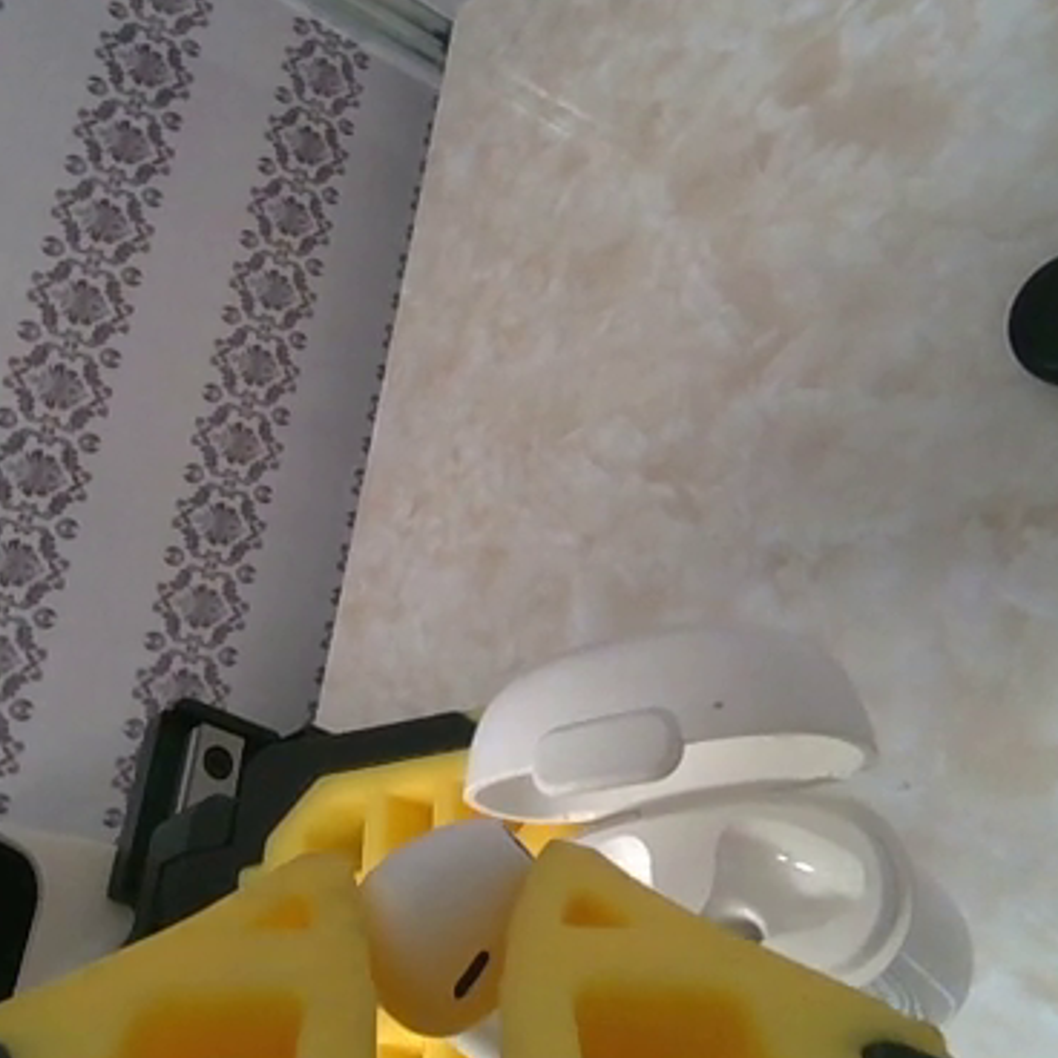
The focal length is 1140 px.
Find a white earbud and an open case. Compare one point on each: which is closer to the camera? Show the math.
White earbud: at (441, 909), depth ≈ 8.3 cm
Open case: at (794, 872), depth ≈ 11.2 cm
Comparison: 8.3 < 11.2
Closer: white earbud
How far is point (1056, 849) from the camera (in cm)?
36.3
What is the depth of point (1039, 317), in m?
0.40
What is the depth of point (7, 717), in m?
0.72
